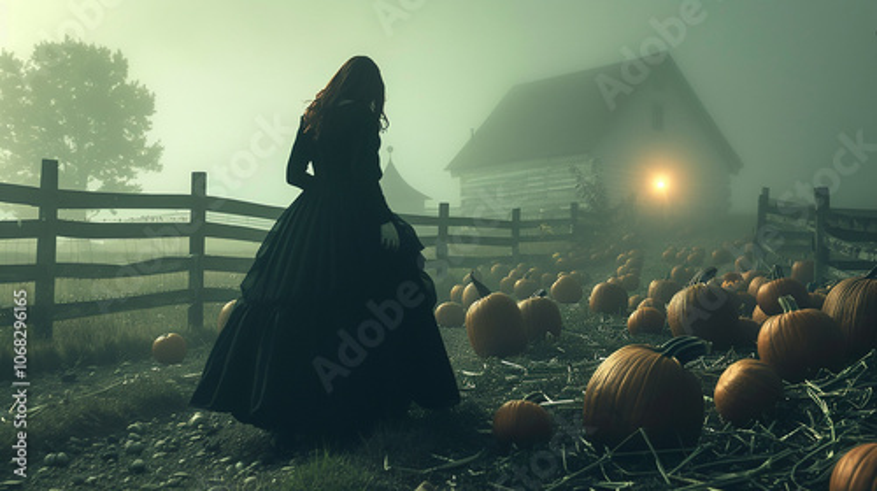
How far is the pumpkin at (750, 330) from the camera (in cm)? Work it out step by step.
Edge pixels: (747, 317), (747, 347)
Actual size ≈ 27.5 cm
Size in the image = 347 − 317 = 30 px
Focal length ≈ 560 px
Depth = focal length × actual size / size in the image = 560 × 27.5 / 30 = 513.3 cm
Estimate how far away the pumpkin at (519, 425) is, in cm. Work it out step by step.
Edge pixels: (491, 423), (554, 423)
Actual size ≈ 36.1 cm
Size in the image = 554 − 491 = 63 px
Depth = focal length × actual size / size in the image = 560 × 36.1 / 63 = 320.9 cm
